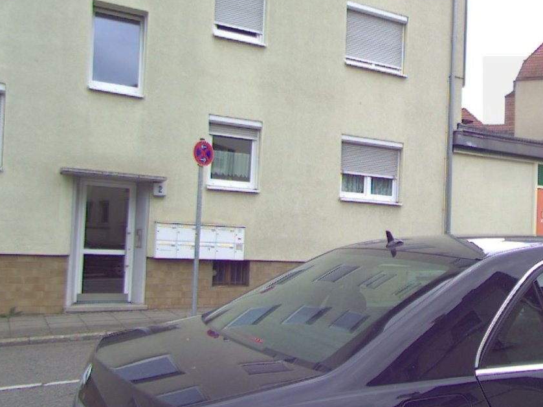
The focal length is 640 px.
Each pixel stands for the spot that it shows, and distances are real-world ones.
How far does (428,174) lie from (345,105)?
2.68m

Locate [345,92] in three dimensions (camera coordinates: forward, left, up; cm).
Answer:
(1424, -168, 237)

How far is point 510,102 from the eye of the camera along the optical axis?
50.8 metres

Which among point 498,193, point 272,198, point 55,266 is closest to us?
point 55,266

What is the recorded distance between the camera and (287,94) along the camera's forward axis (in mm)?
13643

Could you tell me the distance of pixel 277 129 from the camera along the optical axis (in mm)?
13577

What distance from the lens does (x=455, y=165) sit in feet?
50.5

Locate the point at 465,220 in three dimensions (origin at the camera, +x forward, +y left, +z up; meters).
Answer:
(15.50, -4.87, -0.40)

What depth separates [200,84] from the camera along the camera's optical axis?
1296cm

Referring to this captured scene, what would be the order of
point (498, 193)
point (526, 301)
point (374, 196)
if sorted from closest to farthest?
point (526, 301)
point (374, 196)
point (498, 193)

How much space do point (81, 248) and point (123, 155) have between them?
181 centimetres

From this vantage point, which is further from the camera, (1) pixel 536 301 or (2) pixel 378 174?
(2) pixel 378 174

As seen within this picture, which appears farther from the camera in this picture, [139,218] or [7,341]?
[139,218]

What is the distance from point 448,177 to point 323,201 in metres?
3.51

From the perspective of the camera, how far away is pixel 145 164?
12544mm

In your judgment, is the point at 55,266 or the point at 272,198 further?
the point at 272,198

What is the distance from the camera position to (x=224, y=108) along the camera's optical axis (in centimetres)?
1317

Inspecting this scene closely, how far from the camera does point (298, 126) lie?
13738 millimetres

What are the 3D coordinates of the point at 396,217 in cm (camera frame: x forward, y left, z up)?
(1465, -291, -30)

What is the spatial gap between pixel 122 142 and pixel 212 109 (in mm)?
1817

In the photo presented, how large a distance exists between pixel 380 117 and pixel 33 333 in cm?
839

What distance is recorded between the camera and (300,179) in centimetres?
1370

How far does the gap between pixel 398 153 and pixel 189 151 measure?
5.62 metres
